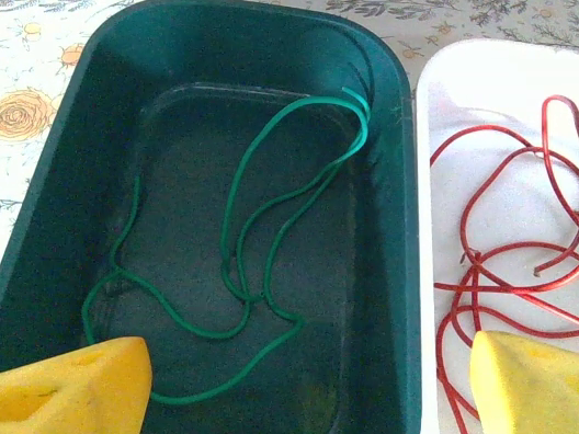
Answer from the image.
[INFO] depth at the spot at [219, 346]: 0.221 m
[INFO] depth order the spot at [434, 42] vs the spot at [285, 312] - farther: the spot at [434, 42]
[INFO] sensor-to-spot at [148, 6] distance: 0.220 m
